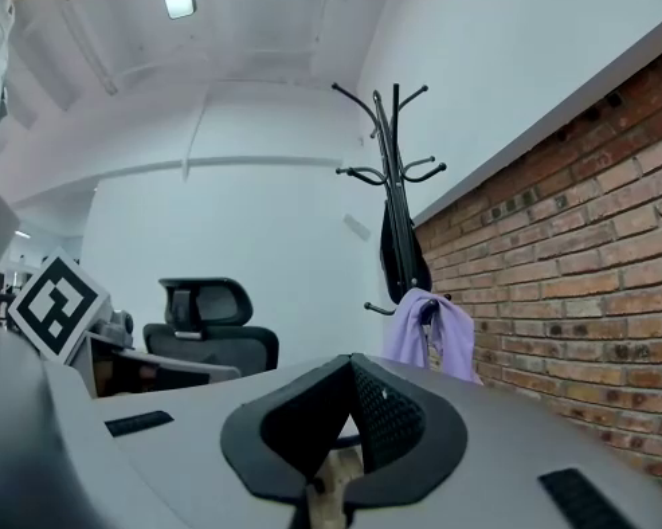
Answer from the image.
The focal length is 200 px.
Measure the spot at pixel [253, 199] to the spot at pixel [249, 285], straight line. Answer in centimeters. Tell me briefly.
Going straight from the spot at pixel [253, 199] to the spot at pixel [249, 285] covers 60.2 cm.
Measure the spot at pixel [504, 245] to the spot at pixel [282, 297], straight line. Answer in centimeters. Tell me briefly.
Going straight from the spot at pixel [504, 245] to the spot at pixel [282, 297] covers 119.2 cm.
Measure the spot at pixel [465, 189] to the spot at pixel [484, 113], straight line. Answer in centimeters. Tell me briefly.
Going straight from the spot at pixel [465, 189] to the spot at pixel [484, 113] covers 27.9 cm.
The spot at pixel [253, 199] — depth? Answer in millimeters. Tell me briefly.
From where the picture was taken, the spot at pixel [253, 199] is about 1363 mm away.
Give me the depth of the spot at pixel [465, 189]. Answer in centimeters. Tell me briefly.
The spot at pixel [465, 189] is at a depth of 63.4 cm.
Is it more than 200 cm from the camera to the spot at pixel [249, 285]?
No
